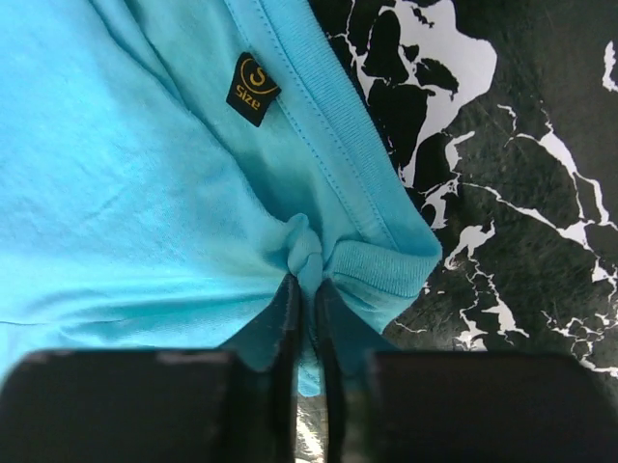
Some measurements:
Query: Tell me the distance between the camera and the surface at (x=568, y=305).
(A) 7.5 cm (B) 14.4 cm
Result: B
Query: Tell me the distance between the camera and the surface at (x=266, y=278).
(A) 14.3 cm (B) 29.7 cm
Result: A
Query: how far away is the surface at (x=344, y=264) from the camera in this shot
(A) 24.2 cm (B) 13.3 cm (C) 44.0 cm
Result: B
Query: does the surface at (x=246, y=109) sit further than 20 cm away from the lens
(A) Yes (B) No
Result: B
